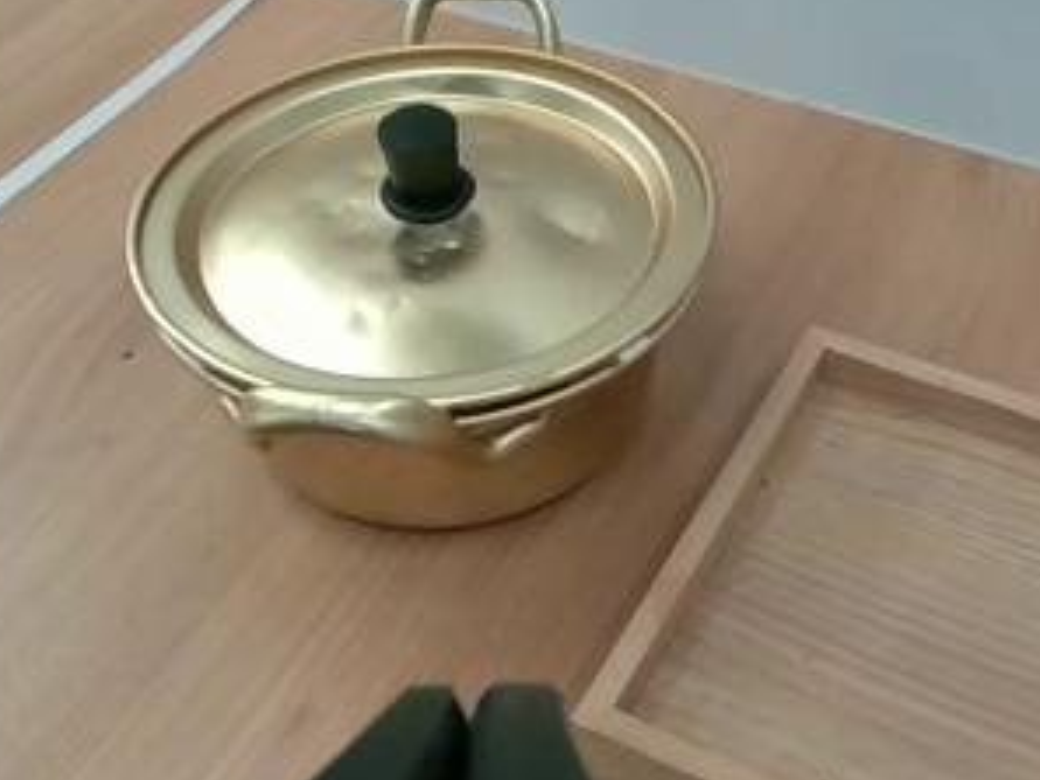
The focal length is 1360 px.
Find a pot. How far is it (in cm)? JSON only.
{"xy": [421, 260], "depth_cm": 38.1}
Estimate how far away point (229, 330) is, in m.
0.36
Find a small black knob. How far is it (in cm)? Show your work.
Position in the image: (428, 190)
Opposite edges: (423, 103), (430, 221)
Size in pixels = √((430 − 423)² + (221 − 103)²) = 118 px
Real size ≈ 3.4 cm
Depth = focal length × real size / size in pixels = 1360 × 3.4 / 118 = 39.2 cm
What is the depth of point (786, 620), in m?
0.37
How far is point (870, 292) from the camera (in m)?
0.48
